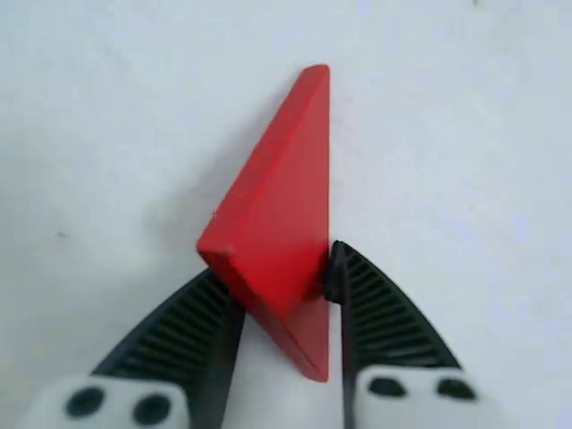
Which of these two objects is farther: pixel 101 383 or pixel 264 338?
pixel 264 338

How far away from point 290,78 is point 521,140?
74mm

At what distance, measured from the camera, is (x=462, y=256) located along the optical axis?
0.126 m

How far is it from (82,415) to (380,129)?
10.4 centimetres

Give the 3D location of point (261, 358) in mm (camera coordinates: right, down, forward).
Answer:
(-11, 45, 126)

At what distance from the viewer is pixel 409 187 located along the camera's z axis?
126mm

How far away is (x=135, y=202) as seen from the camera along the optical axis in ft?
0.402

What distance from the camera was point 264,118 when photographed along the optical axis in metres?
0.124

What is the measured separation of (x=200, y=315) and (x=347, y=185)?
5.8cm

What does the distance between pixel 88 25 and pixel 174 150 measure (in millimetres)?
45

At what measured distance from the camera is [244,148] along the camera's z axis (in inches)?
4.89

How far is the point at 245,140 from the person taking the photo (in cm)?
12.4

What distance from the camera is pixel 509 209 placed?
12.7 centimetres

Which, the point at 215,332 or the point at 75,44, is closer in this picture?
the point at 215,332

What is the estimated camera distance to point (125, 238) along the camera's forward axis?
123 millimetres

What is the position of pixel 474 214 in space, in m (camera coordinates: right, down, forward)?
(0.056, 0.000, 0.126)

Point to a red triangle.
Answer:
[278,206]
